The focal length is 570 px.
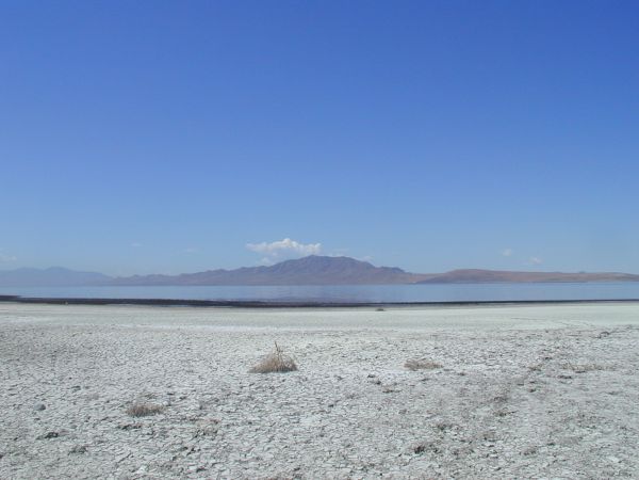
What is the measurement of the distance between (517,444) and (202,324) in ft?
73.9

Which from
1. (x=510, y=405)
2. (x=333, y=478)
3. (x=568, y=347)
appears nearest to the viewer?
(x=333, y=478)

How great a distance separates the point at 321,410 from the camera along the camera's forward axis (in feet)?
31.3

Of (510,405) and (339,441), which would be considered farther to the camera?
(510,405)

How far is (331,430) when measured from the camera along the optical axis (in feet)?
27.4

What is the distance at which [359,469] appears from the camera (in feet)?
22.1

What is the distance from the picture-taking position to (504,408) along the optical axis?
31.2 feet

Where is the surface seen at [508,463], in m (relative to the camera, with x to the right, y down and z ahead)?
(2.27, 2.68, 6.89)

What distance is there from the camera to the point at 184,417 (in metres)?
8.98

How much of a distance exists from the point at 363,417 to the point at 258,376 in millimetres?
4082

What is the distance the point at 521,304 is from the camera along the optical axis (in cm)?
5700

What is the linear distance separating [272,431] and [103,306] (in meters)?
45.8

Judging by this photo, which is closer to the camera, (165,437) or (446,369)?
(165,437)

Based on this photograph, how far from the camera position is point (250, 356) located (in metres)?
15.9

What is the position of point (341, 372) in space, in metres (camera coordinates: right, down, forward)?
(0.49, 3.01, 12.98)

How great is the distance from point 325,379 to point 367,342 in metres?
6.72

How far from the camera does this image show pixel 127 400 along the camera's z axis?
10227mm

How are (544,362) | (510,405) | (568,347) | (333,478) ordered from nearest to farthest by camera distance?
(333,478) → (510,405) → (544,362) → (568,347)

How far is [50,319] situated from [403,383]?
26029 millimetres

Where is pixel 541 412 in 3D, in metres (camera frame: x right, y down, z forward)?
(3.56, 2.75, 9.17)

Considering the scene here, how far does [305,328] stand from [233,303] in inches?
1295

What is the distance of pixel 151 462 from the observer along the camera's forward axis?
698 centimetres

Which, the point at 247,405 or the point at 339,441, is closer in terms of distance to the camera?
the point at 339,441
